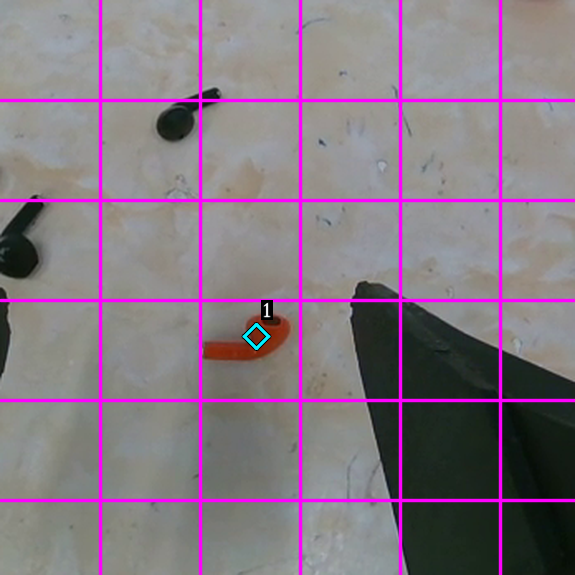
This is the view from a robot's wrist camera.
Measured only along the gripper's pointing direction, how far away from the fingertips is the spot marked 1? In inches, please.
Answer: 1.2 inches
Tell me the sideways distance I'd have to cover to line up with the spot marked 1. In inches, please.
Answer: right: 0.9 inches
